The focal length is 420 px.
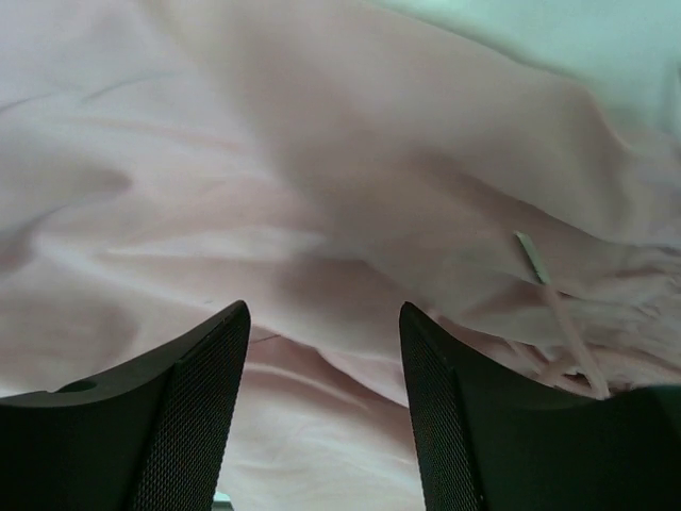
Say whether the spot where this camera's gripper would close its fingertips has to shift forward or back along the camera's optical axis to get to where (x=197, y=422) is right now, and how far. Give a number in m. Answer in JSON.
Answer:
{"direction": "back", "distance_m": 0.053}

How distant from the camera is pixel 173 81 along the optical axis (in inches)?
5.87

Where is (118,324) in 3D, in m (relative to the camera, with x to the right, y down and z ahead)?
(-0.110, 0.031, 0.205)

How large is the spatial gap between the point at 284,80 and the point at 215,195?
0.06 m

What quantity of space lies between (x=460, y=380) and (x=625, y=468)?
1.70 inches

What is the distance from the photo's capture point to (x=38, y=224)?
7.06 inches

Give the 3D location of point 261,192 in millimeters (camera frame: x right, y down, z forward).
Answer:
(-32, -28, 166)

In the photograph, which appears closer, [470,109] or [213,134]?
[470,109]

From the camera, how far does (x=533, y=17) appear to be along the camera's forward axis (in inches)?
4.63

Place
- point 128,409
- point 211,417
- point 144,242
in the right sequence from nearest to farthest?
point 128,409 → point 211,417 → point 144,242

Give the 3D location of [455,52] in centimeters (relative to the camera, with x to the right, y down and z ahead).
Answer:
(3.5, -6.4, 12.6)

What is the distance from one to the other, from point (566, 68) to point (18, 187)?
209 mm

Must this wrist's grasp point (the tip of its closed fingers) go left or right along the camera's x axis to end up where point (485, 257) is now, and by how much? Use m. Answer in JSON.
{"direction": "right", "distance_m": 0.060}

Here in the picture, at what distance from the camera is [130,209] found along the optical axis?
0.17 meters

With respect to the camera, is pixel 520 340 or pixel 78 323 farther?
pixel 78 323

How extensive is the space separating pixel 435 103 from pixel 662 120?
0.223 ft

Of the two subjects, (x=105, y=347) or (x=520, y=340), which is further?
(x=105, y=347)

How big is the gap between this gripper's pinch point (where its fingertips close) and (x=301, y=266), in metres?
0.04

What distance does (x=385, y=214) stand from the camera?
0.16 meters

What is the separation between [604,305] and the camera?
0.504ft

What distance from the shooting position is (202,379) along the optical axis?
0.328ft

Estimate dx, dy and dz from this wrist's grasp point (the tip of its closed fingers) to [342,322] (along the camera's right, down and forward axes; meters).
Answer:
(0.007, 0.010, 0.034)

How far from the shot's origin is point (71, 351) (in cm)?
21.4

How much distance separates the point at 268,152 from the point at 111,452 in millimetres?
117

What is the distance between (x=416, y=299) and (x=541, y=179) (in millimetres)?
64

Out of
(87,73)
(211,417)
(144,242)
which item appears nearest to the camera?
(211,417)

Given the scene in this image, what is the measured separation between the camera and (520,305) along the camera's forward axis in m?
0.16
